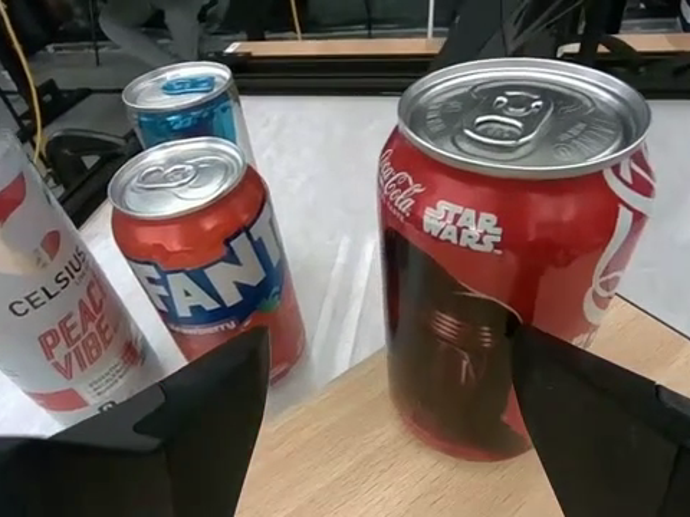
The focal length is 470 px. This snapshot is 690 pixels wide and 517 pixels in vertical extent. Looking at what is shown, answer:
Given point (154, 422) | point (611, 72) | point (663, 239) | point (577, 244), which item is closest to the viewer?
point (154, 422)

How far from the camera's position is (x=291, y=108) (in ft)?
1.631

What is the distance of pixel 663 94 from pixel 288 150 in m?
0.358

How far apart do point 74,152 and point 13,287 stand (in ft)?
1.006

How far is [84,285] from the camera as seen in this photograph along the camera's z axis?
192 mm

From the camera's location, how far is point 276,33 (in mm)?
2657

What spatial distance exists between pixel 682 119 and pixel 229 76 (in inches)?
15.93

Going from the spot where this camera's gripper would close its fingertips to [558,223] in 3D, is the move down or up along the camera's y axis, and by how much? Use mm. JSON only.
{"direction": "up", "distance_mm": 28}

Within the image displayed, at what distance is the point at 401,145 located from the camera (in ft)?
0.370

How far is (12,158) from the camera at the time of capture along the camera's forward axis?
159mm

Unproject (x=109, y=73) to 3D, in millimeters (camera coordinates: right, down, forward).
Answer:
(-1546, -1214, 3047)

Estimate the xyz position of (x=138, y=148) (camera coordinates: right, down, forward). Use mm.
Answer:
(-195, -104, 438)

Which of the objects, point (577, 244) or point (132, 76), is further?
point (132, 76)

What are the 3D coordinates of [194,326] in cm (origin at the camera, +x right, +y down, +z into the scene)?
(-6.5, 2.9, 19.9)

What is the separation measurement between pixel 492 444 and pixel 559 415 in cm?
8.0

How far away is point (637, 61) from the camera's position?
1.533 feet

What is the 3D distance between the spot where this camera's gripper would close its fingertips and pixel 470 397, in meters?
0.042

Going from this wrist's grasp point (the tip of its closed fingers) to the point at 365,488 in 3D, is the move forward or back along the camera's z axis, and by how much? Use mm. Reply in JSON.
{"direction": "forward", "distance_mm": 56}

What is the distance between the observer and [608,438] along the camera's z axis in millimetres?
70

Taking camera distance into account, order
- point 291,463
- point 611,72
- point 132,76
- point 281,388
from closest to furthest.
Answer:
point 291,463, point 281,388, point 611,72, point 132,76

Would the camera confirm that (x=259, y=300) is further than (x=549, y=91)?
Yes

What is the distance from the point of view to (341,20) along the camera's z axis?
2989mm

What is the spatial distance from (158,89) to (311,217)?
0.520 ft

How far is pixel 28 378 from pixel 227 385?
0.167 m

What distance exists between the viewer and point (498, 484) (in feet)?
0.533

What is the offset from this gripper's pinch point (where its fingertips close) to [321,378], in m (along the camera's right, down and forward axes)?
(-0.023, 0.045, 0.143)

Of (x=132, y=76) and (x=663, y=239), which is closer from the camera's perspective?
(x=663, y=239)
